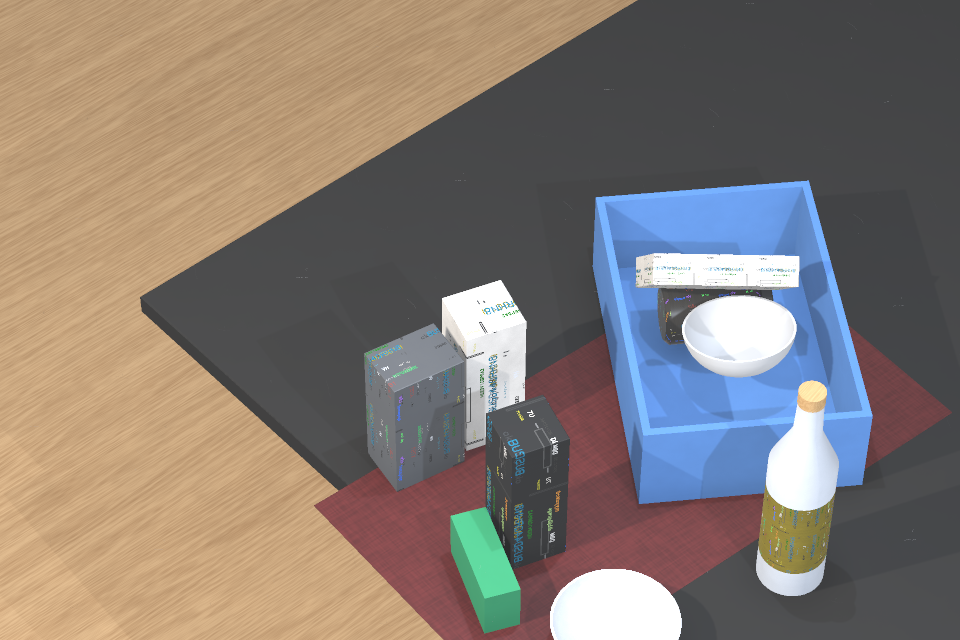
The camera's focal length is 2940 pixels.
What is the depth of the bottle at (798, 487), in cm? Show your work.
True span ≈ 7.5 cm
Endpoints: (765, 484), (834, 492)
Apparent span = √((834 − 765)² + (492 − 484)²) = 69 px
Depth = focal length × true span ÷ apparent span = 2940 × 7.5 ÷ 69 = 319.6 cm
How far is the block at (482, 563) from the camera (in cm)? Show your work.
True span ≈ 13.6 cm
Endpoints: (462, 513), (508, 626)
Apparent span = √((508 − 462)² + (626 − 513)²) = 122 px
Depth = focal length × true span ÷ apparent span = 2940 × 13.6 ÷ 122 = 327.7 cm
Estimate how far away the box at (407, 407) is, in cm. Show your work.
True span ≈ 11.2 cm
Endpoints: (366, 409), (464, 405)
Apparent span = √((464 − 366)² + (409 − 405)²) = 98 px
Depth = focal length × true span ÷ apparent span = 2940 × 11.2 ÷ 98 = 336.0 cm
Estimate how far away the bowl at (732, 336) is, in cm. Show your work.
True span ≈ 12.9 cm
Endpoints: (683, 336), (794, 336)
Apparent span = 794 − 683 = 111 px
Depth = focal length × true span ÷ apparent span = 2940 × 12.9 ÷ 111 = 341.7 cm
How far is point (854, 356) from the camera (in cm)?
335.5
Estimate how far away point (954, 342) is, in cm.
353.3
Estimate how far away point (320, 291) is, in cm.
358.8
